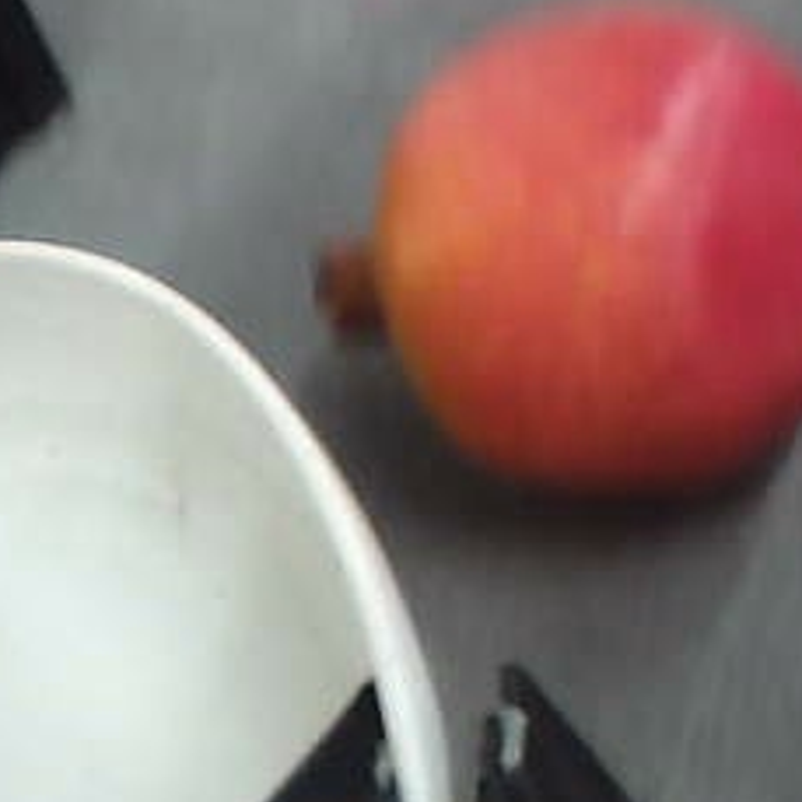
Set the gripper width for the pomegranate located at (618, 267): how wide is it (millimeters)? My estimate is 78 millimeters.
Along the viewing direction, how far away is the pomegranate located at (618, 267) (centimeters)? It's roughly 22 centimeters from the lens.
